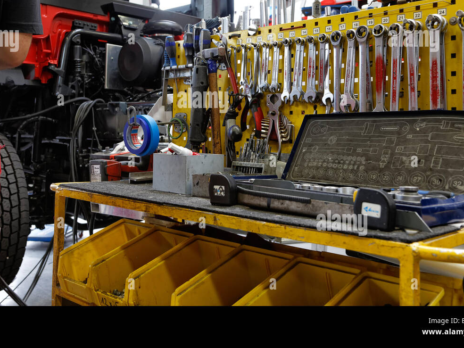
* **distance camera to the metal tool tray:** 1.37 meters
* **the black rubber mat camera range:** 1.22 meters
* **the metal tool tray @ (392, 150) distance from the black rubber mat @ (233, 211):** 0.40 meters
